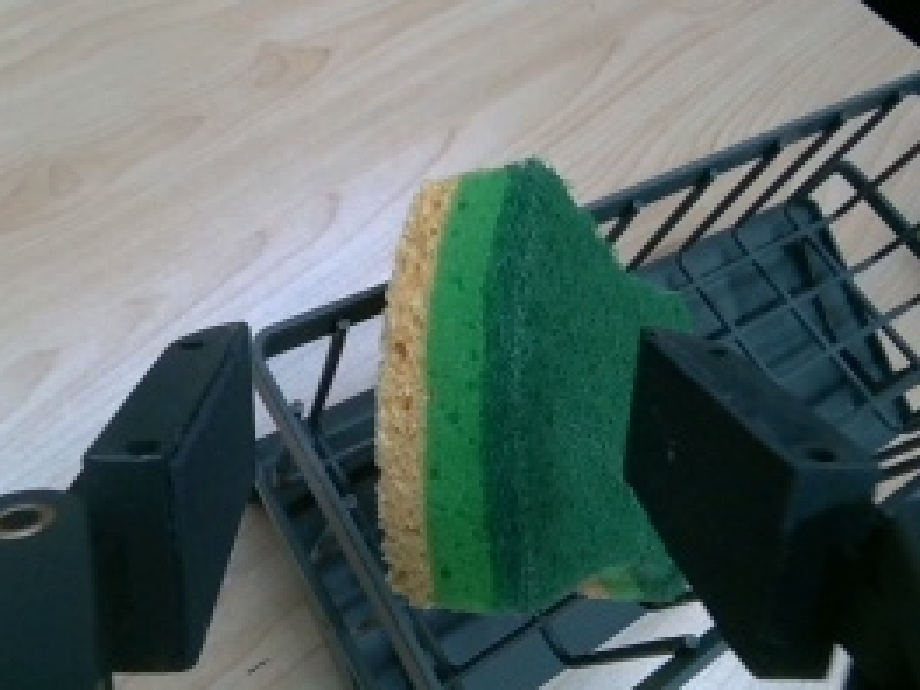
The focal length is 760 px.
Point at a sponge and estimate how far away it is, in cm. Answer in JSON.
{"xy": [515, 527], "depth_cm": 11.8}
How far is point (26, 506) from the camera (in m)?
0.07
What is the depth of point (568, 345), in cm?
13.1
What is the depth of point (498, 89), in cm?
33.5
